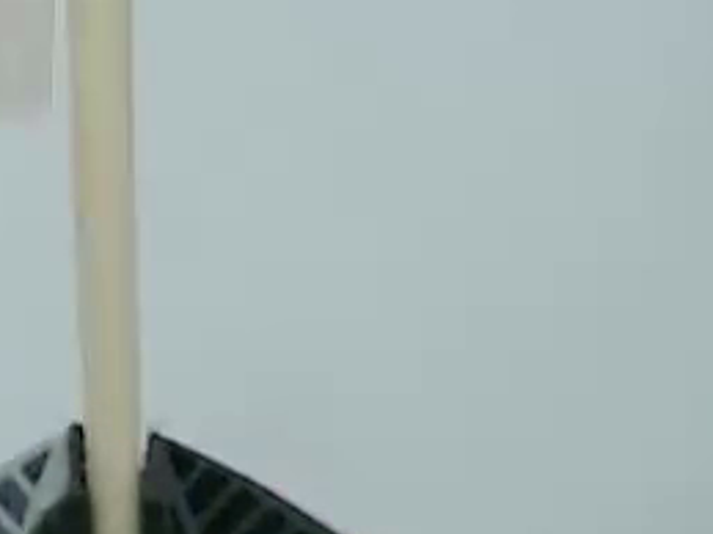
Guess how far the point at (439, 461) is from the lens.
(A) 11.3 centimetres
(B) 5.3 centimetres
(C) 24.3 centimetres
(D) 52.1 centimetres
(D) 52.1 centimetres

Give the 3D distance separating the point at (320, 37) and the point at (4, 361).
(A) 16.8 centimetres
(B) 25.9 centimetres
(A) 16.8 centimetres

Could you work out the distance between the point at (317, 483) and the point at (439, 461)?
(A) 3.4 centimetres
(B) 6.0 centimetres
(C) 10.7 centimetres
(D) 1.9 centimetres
(B) 6.0 centimetres

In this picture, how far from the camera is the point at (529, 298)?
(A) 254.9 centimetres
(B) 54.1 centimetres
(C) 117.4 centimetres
(B) 54.1 centimetres

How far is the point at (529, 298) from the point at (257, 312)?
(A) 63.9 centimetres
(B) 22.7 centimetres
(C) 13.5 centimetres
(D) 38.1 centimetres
(C) 13.5 centimetres

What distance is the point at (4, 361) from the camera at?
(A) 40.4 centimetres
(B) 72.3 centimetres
(A) 40.4 centimetres

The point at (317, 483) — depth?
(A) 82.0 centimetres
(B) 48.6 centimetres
(B) 48.6 centimetres

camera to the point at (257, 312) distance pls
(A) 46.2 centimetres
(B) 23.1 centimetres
(A) 46.2 centimetres

